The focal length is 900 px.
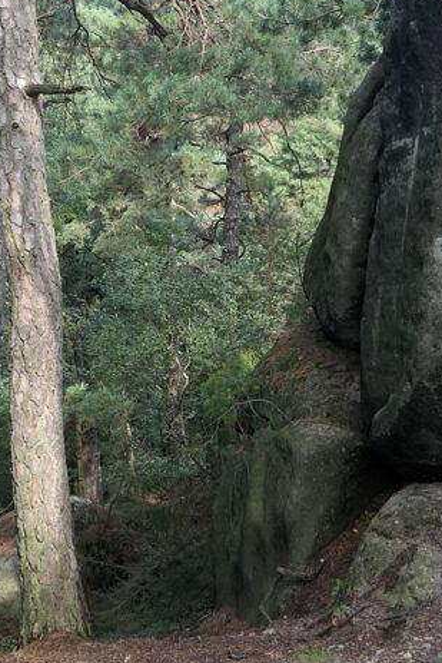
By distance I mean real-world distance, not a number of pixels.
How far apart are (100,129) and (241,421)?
19.4 feet

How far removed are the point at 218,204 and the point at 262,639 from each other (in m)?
14.5

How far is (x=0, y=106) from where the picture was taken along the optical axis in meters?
8.40

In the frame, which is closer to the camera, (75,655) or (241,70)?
(75,655)

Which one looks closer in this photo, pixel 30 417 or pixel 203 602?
pixel 30 417

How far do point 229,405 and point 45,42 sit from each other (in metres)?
7.30

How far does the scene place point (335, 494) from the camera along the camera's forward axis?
9026 mm

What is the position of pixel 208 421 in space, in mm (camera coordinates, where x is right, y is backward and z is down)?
(-161, -11801, 1196)

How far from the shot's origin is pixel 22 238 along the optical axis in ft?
27.3

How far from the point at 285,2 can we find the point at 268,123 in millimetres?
5993

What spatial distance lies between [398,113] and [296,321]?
134 inches

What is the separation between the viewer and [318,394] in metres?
10.3

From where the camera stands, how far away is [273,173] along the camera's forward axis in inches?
731

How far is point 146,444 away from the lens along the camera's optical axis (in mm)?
14095

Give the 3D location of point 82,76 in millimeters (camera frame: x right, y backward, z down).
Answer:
(-2726, -18571, -5045)

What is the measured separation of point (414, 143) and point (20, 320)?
165 inches

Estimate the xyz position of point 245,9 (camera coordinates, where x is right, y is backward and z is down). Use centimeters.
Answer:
(36, -1261, -439)

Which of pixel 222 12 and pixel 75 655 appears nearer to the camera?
pixel 75 655

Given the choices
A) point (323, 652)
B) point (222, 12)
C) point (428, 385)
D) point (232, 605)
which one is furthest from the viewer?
point (222, 12)

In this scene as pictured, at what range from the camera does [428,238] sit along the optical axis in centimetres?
841

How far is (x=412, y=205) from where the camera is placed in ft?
28.8

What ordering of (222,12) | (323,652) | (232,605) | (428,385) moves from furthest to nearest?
(222,12) → (232,605) → (428,385) → (323,652)

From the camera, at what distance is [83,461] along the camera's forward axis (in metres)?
17.6
